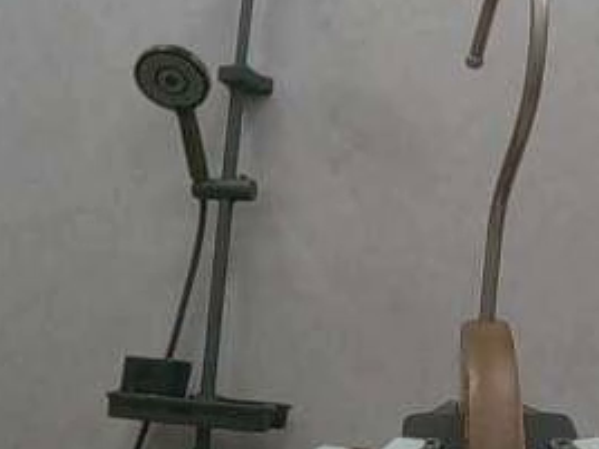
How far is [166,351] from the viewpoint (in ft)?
5.077

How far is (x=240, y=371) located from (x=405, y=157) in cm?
46.0

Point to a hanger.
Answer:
(497, 358)

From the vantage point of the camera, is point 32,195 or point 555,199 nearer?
point 555,199

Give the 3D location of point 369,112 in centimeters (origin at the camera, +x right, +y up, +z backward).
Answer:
(12.2, 19.1, -149.4)

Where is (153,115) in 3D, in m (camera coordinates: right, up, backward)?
(-0.259, 0.199, -1.647)

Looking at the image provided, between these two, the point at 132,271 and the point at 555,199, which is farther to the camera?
the point at 132,271

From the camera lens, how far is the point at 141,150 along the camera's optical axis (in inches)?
64.79

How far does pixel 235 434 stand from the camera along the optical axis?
1.507 meters

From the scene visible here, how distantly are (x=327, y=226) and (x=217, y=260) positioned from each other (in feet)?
0.622

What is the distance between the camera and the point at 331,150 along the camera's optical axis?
1511 mm

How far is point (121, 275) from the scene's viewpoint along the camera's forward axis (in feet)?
5.337

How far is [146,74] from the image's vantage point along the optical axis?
1408 mm

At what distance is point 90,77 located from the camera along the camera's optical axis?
1.707 m

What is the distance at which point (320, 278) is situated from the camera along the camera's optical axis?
1488 millimetres

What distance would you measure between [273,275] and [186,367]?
0.207 meters

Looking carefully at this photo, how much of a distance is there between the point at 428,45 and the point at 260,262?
0.468 meters
